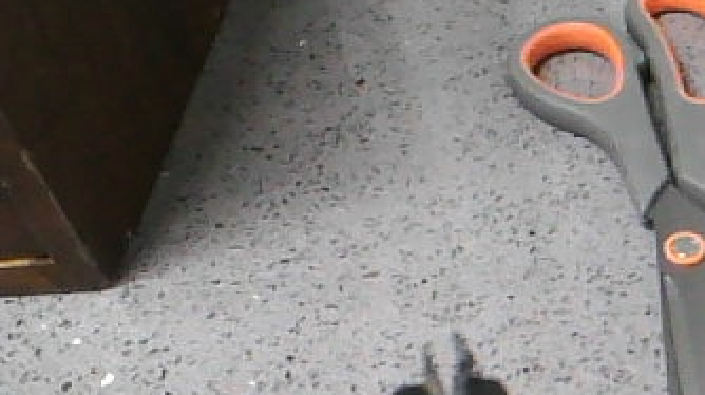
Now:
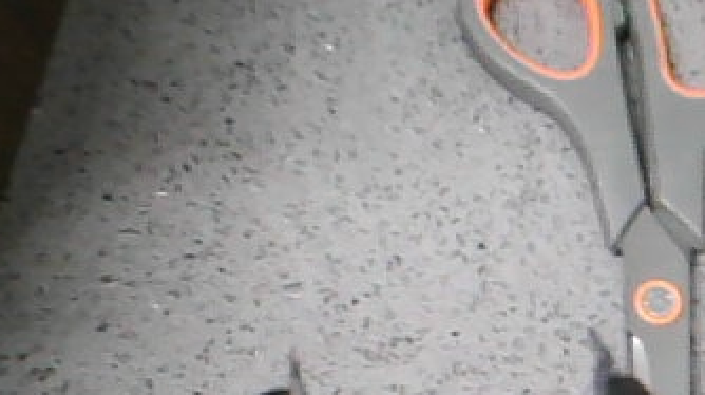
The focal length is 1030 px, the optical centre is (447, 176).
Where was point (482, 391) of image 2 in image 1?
[535, 337]
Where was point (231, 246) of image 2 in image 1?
[319, 250]
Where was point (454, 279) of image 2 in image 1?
[509, 258]
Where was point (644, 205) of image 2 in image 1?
[669, 183]
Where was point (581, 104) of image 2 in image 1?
[611, 119]
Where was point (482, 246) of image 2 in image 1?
[532, 233]
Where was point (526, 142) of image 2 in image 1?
[568, 158]
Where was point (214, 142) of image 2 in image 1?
[307, 181]
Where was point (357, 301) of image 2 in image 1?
[426, 280]
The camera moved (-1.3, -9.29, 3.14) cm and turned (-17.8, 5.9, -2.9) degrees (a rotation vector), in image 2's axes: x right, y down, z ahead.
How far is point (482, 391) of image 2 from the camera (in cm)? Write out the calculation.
Match in image 1: (535, 337)
Lens distortion: small
Corrected for the turn = (535, 337) rotated by (17.8, -5.9, 2.9) degrees = (428, 16)
Disparity in y = 16 - 391 = -375 px
Pixels from centre = 16 - 176 = -160 px
Depth = (focal length * move down - pixels from centre * move ahead) / disparity = (1030 * (-9.29) - (-160) * 3.14) / (-375) = (-9568.7 - (-502.4)) / (-375) = -9066.3 / (-375) = 24.2 cm
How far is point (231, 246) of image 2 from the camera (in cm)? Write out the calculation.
Match in image 1: (319, 250)
Lens distortion: small
Corrected for the turn = (319, 250) rotated by (17.8, -5.9, 2.9) degrees = (208, -87)
Disparity in y = -87 - 246 = -333 px
Pixels from centre = -87 - 176 = -263 px
Depth = (focal length * move down - pixels from centre * move ahead) / disparity = (1030 * (-9.29) - (-263) * 3.14) / (-333) = (-9568.7 - (-825.82)) / (-333) = -8742.88 / (-333) = 26.3 cm
